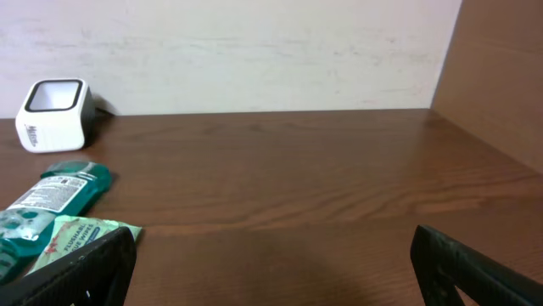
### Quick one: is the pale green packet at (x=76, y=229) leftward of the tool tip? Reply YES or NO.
YES

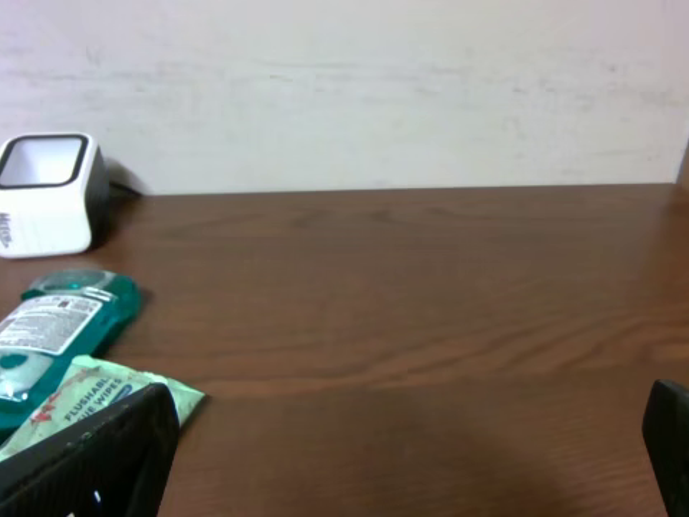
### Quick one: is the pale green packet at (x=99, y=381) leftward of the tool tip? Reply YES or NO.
YES

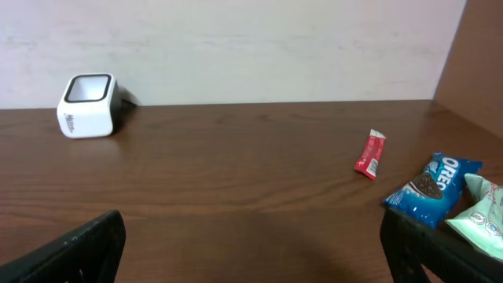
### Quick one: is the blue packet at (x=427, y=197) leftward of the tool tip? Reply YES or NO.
NO

